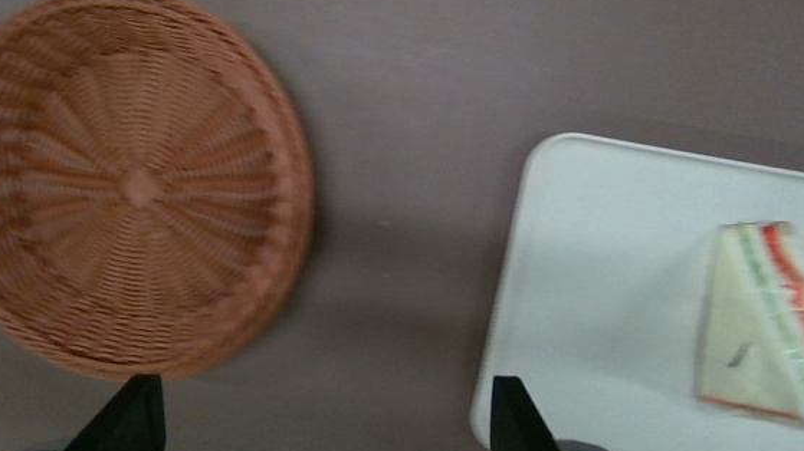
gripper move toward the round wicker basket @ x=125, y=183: Left by 18.7 cm, up by 2.1 cm and forward by 29.6 cm.
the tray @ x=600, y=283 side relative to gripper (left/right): Right.
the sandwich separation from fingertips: 34.0 cm.
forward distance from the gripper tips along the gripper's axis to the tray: 26.5 cm.
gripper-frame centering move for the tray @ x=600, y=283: Right by 19.1 cm and down by 5.5 cm.
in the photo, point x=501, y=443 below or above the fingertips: Below.
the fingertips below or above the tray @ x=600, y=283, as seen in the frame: Below.
